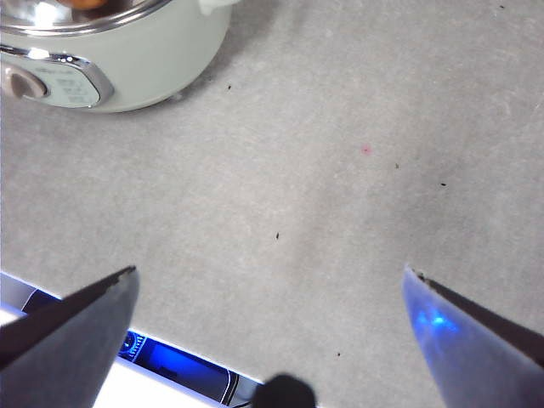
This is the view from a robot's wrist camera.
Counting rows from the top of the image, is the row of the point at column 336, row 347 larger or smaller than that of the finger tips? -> larger
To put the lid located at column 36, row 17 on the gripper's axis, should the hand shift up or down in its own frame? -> up
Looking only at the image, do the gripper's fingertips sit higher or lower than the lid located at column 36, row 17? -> lower
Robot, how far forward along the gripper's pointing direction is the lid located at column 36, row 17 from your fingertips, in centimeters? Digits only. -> 17.1
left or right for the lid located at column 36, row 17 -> left
